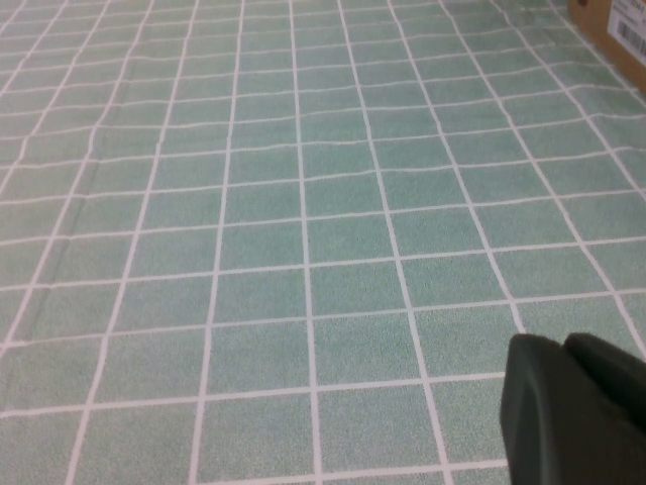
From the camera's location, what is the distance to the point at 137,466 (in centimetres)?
25.1

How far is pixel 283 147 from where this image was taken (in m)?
0.429

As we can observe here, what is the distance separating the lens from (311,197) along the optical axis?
382 mm

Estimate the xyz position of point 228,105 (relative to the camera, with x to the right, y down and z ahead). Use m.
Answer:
(-0.071, -0.114, 0.481)

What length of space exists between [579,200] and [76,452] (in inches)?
11.74

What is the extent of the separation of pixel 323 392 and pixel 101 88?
1.203 ft

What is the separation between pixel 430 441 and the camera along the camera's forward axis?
9.88 inches

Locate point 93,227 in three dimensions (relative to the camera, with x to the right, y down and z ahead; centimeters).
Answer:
(-13.7, -1.4, 37.3)

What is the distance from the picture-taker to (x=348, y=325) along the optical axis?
300mm

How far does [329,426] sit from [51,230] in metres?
0.221

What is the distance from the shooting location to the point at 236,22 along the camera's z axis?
609 millimetres

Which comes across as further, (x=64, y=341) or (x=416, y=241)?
(x=416, y=241)

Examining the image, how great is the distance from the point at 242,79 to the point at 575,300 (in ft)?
1.086

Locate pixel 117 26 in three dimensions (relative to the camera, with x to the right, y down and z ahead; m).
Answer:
(-0.203, -0.226, 0.621)

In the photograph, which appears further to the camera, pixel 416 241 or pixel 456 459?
pixel 416 241

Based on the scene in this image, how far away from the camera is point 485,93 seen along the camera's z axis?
466 mm

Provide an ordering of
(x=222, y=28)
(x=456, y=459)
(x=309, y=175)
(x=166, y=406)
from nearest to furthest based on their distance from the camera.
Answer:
(x=456, y=459)
(x=166, y=406)
(x=309, y=175)
(x=222, y=28)

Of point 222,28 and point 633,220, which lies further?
point 222,28

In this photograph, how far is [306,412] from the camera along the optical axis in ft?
0.868

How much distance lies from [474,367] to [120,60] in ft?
1.441

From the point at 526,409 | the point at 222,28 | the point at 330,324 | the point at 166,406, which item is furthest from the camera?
the point at 222,28

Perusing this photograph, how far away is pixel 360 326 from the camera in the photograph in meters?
0.299
